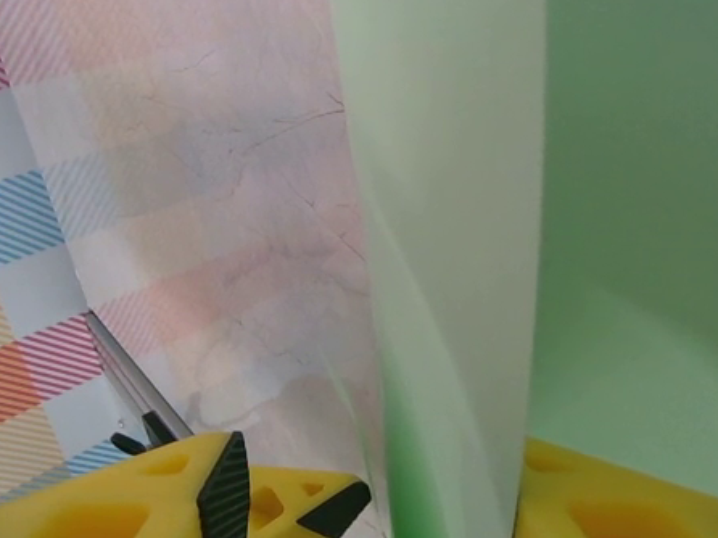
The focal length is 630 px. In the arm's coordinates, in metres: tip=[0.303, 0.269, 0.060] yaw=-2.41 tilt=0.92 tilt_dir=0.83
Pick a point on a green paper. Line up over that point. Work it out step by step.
Green paper: pixel (709, 12)
Where the gripper would land: (542, 341)
Offset right in the picture ≈ 0.014 m
Offset up in the picture ≈ 0.060 m
Picture right, in the arm's axes = (cos(yaw), sin(yaw)) = (cos(-2.41), sin(-2.41)) = (-0.744, -0.668)
Picture up, in the arm's axes = (-sin(yaw), cos(yaw)) = (0.668, -0.744)
Move = offset right * picture right + offset up * picture up = 0.014 * (-0.744, -0.668) + 0.060 * (0.668, -0.744) = (0.030, -0.054) m
Target = tip + move = (0.303, 0.269) + (0.030, -0.054) = (0.333, 0.215) m
Distance to move = sqrt(0.030^2 + (-0.054)^2) = 0.062 m
Lined up before moving (within 0.02 m)? 0.062 >= 0.02, so no
